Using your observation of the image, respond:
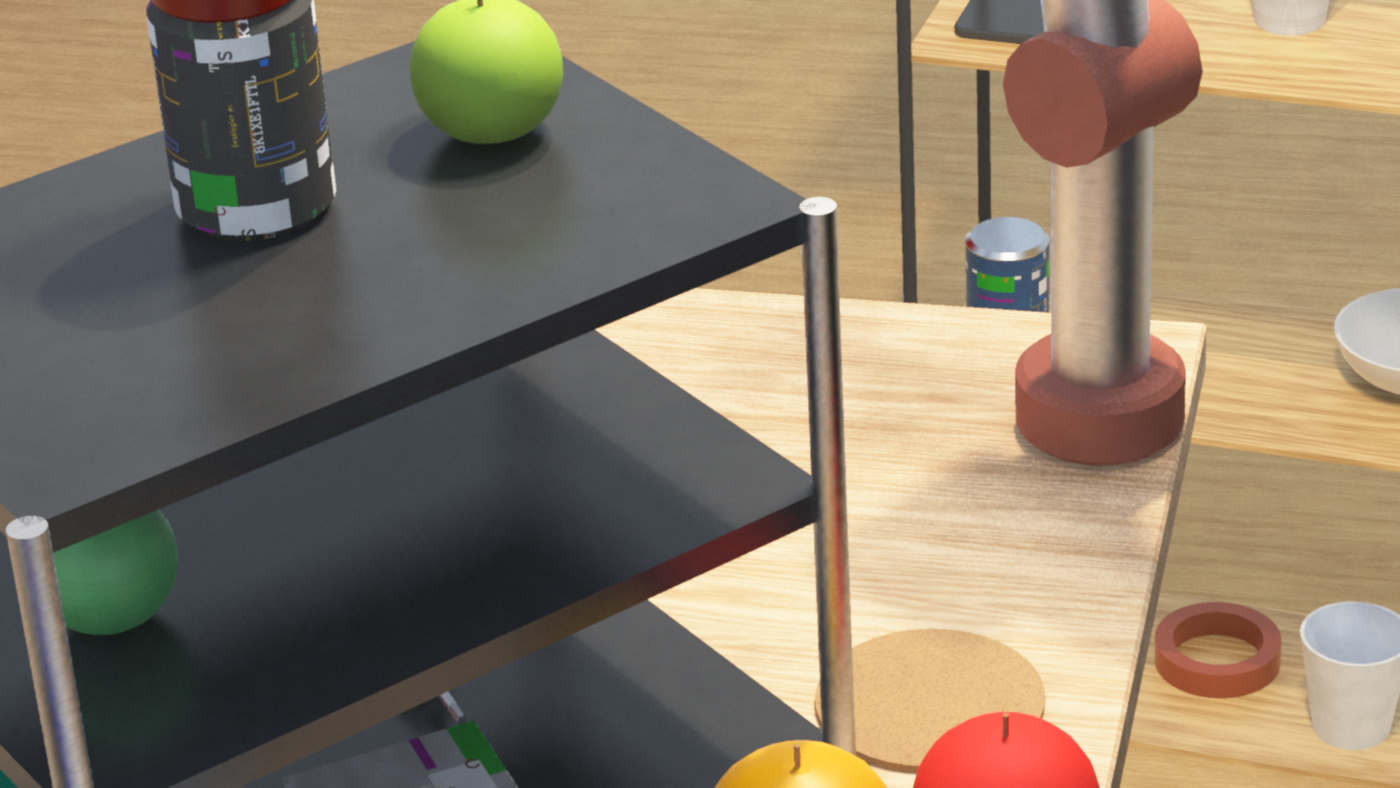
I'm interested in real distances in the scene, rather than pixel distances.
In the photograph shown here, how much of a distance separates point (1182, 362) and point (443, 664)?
1.693 ft

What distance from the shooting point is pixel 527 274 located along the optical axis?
4.501 ft

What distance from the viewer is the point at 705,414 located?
1528 mm

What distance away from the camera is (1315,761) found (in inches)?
115.37

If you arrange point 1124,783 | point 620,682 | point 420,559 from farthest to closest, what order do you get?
point 1124,783, point 620,682, point 420,559

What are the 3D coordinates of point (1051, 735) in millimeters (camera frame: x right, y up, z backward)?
(142, -138, -1453)

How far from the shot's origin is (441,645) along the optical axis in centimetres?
139.4

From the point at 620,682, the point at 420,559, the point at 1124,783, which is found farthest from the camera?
the point at 1124,783

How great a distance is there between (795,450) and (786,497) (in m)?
0.300

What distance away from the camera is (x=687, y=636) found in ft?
5.303

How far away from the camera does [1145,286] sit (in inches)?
67.71

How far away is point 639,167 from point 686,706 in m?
0.262

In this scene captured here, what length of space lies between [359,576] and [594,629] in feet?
0.688

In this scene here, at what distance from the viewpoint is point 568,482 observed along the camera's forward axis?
1.488m

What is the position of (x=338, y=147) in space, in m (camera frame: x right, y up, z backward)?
(-0.147, 0.101, -1.469)

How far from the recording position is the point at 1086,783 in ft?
4.746

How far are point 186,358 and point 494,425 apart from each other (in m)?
0.224

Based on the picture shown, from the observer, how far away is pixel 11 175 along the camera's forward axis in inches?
154.90

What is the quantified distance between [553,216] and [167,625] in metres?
0.221

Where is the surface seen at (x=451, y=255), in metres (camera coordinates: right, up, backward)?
(-0.096, 0.053, -1.388)

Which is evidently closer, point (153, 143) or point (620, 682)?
point (153, 143)

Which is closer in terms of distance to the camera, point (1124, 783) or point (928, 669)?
point (928, 669)
